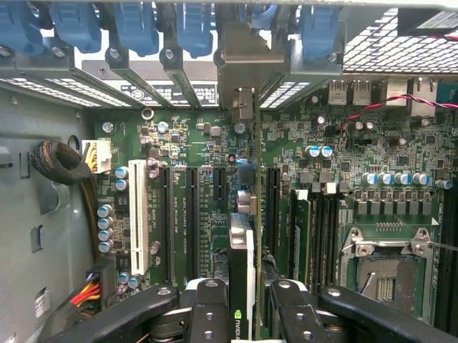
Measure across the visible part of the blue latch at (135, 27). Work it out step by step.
Real size ~ 1.3 cm
Edge pixels: (117, 32), (155, 23)
Apparent size = sqrt((155 - 117)**2 + (32 - 23)**2) = 39 px
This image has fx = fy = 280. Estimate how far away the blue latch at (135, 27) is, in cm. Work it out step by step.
Distance = focal length * real size / apparent size = 280 * 1.3 / 39 = 9.3 cm
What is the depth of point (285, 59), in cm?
10.7
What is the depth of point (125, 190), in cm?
21.4
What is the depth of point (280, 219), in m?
0.22
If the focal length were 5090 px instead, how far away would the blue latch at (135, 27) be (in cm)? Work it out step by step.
Distance = focal length * real size / apparent size = 5090 * 1.3 / 39 = 169.7 cm
